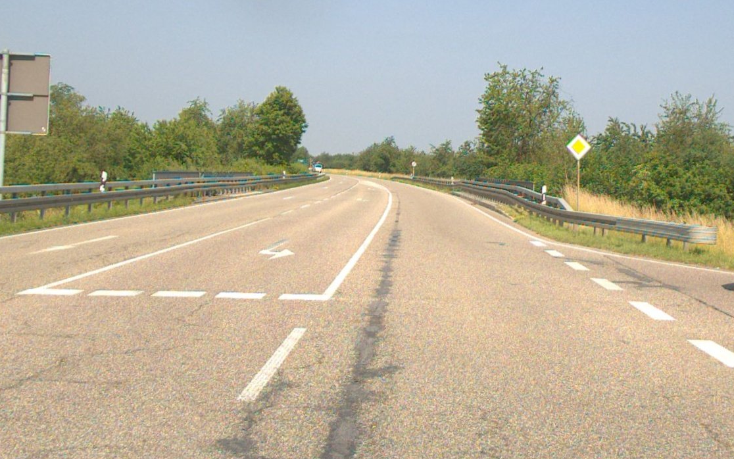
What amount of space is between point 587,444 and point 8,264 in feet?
36.6

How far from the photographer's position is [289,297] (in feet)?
39.0

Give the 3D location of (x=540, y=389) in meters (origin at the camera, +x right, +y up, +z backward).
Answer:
(1.19, -1.04, -7.22)

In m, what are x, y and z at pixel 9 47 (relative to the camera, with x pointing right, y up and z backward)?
(-9.26, 4.52, -28.31)

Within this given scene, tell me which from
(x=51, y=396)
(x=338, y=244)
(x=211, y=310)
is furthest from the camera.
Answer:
(x=338, y=244)

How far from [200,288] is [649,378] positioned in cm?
639

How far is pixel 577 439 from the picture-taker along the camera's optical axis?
590 cm

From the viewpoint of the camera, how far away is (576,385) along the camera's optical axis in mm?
7356

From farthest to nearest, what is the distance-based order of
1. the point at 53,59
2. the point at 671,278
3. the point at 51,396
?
the point at 53,59
the point at 671,278
the point at 51,396

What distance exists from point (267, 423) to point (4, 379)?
2.17 m

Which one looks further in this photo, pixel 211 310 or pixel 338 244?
pixel 338 244

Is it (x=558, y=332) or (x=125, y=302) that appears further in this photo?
(x=125, y=302)

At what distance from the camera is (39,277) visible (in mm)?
13473

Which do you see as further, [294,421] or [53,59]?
[53,59]

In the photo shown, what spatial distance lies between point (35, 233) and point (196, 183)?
25.0m

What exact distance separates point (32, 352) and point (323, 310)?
10.9 feet

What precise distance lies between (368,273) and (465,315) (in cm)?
405

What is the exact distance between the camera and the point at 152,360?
8.09 metres

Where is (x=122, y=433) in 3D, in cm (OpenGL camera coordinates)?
(-135, -108, -611)

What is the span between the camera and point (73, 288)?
41.0ft

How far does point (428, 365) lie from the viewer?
26.5 feet

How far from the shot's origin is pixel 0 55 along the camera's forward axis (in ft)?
93.2

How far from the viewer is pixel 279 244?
62.8 feet
